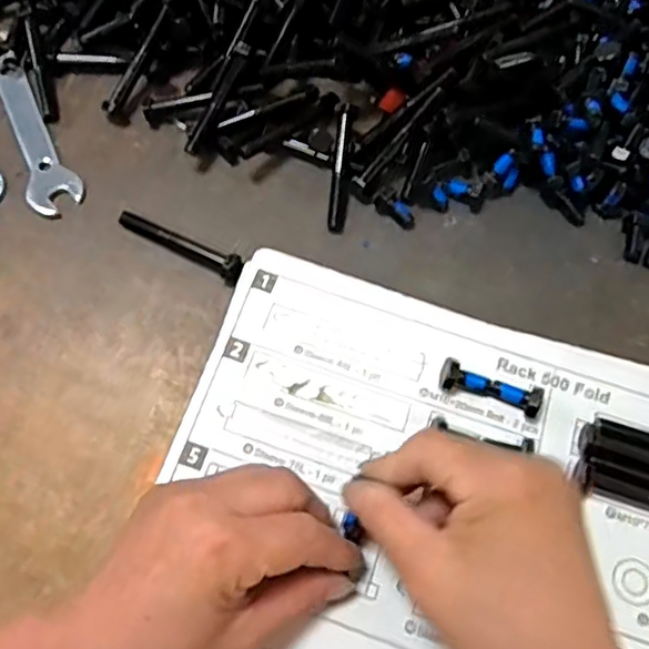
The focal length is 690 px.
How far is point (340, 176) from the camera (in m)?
0.427
